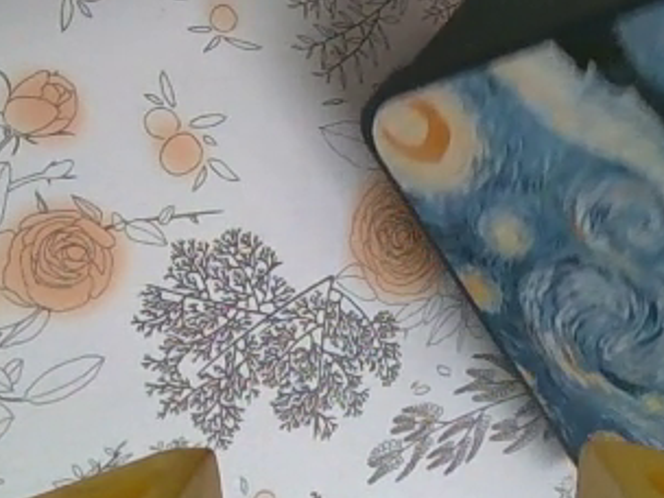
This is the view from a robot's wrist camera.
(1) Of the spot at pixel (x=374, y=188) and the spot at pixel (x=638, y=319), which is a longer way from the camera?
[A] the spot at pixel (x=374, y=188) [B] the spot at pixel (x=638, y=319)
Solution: A
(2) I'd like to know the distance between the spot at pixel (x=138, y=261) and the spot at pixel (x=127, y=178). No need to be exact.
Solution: 1 inch
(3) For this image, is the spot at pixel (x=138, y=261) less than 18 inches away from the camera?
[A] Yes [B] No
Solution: A
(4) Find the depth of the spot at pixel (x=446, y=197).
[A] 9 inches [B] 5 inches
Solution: A
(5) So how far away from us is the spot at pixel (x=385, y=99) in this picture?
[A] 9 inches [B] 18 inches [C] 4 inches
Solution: A
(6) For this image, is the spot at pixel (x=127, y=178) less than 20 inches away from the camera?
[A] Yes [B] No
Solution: A
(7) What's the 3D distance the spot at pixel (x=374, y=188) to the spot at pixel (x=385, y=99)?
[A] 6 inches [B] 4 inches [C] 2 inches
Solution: C
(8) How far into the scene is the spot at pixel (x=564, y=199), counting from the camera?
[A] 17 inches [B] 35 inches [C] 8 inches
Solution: C
